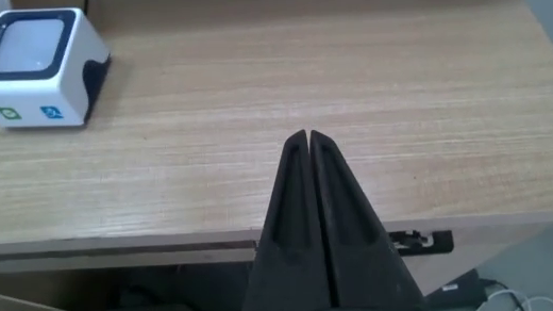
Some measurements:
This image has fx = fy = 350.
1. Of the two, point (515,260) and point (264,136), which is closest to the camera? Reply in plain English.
Of point (515,260) and point (264,136), the lower depth value goes to point (264,136).
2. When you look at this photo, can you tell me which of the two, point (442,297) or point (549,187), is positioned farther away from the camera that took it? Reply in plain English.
When point (442,297) and point (549,187) are compared by camera distance, the farther is point (442,297).
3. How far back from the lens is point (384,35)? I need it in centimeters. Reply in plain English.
Point (384,35) is at a depth of 44.3 centimetres.
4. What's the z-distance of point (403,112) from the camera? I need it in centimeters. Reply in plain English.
The camera is separated from point (403,112) by 37.4 centimetres.
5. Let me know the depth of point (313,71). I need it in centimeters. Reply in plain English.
The range from the camera to point (313,71) is 40.6 centimetres.
